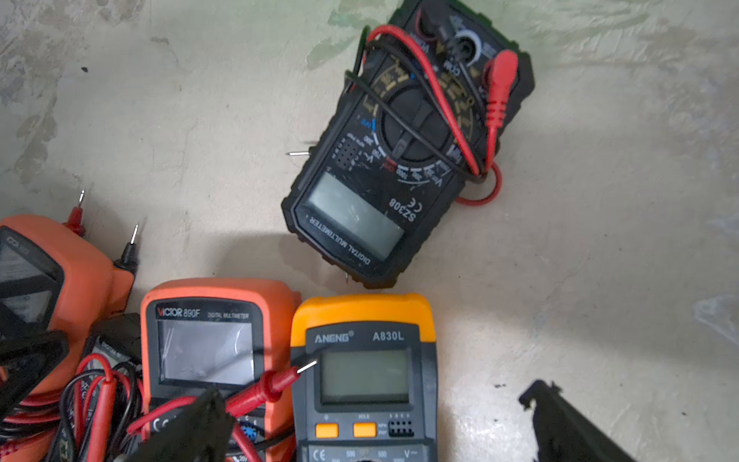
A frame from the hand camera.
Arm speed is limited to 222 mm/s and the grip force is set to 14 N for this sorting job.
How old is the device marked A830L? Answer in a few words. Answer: Can't tell from the photo.
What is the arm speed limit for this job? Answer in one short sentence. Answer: The arm speed limit is 222 mm/s.
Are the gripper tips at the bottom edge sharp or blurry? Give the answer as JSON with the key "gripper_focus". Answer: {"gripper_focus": "blurry"}
Estimate how far the yellow ANENG multimeter at pixel x=365, y=379 lies from the black multimeter at pixel x=408, y=144 in the physical scene. Use centimetres. Answer: About 10.1 cm
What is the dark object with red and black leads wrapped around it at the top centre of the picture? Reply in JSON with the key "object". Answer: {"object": "digital multimeter"}
